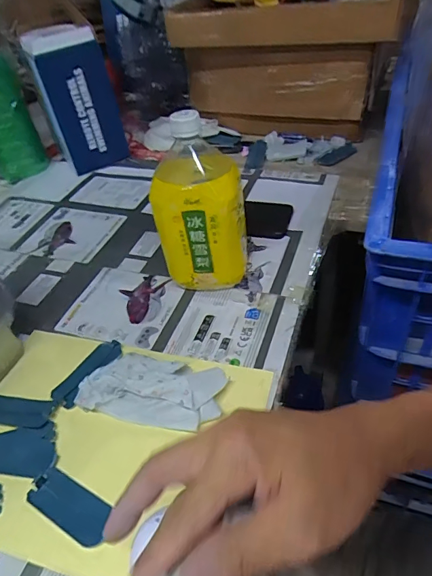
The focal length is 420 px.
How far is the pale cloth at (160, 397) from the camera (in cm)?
40.1
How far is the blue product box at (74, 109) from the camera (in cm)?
75.1
